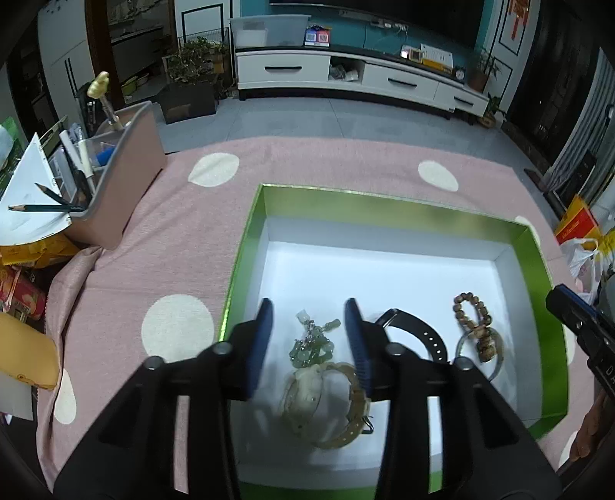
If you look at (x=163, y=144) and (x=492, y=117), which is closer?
(x=163, y=144)

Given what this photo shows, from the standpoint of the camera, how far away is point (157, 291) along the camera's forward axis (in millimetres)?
187

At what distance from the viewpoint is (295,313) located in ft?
0.612

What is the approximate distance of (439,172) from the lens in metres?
0.318

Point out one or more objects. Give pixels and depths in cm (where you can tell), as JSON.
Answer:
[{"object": "beige strap watch", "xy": [334, 404], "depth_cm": 14.6}, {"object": "black watch", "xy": [419, 334], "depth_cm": 17.2}, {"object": "silver bangle", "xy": [497, 370]}, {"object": "green box", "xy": [384, 200], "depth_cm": 16.8}, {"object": "jade bead string", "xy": [313, 346]}, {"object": "wooden bead bracelet", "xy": [472, 315]}]

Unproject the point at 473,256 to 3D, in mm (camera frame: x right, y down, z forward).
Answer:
(187, 14, 218)

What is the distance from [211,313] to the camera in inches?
7.15

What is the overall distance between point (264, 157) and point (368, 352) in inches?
11.01

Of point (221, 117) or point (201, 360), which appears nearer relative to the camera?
point (201, 360)

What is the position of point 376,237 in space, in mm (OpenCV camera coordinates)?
(62, -5, 206)

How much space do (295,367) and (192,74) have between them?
1803 mm

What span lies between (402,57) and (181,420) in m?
2.109

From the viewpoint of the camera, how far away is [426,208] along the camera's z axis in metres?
0.170

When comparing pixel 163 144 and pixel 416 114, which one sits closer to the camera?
pixel 163 144

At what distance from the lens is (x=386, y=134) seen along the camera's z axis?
48.68 inches

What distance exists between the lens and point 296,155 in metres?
0.302

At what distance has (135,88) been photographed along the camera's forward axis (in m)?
1.809

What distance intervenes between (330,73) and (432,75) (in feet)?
2.506
